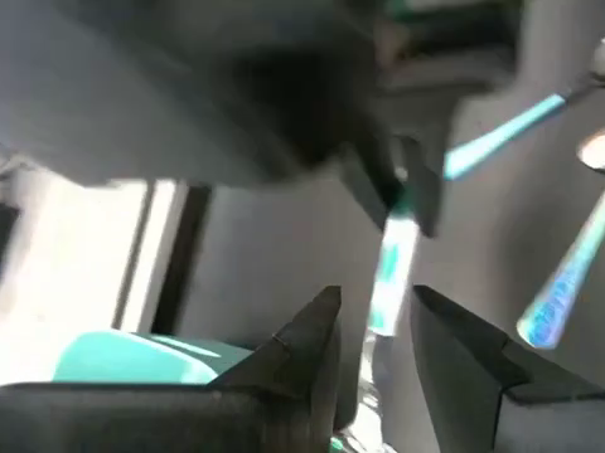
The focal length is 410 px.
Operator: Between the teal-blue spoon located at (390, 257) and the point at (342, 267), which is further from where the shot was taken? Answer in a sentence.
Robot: I'd go with the point at (342, 267).
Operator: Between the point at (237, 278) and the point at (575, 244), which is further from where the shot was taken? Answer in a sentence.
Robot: I'd go with the point at (237, 278).
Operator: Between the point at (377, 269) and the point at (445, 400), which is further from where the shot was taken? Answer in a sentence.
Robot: I'd go with the point at (377, 269).
